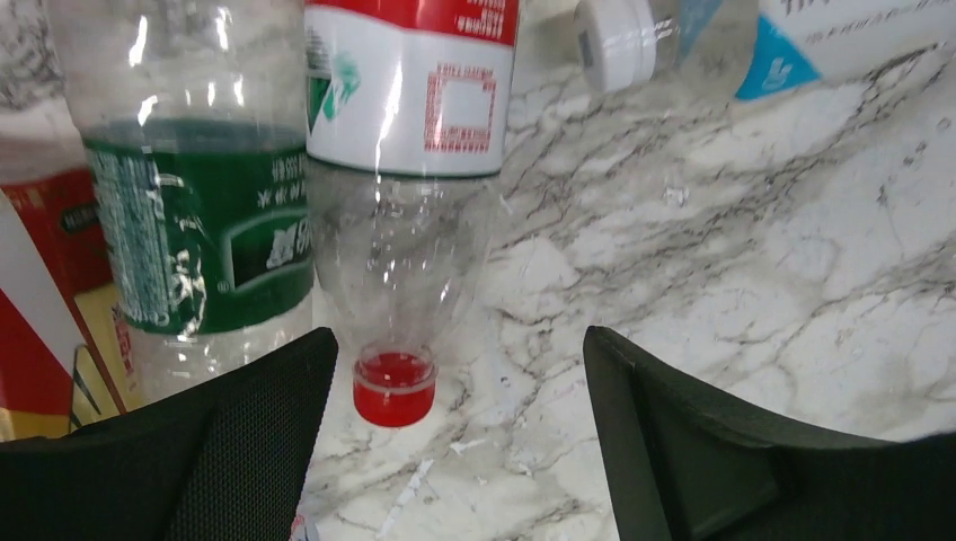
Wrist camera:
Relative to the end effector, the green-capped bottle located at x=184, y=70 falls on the left.
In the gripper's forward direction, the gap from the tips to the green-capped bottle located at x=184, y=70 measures 0.089 m.
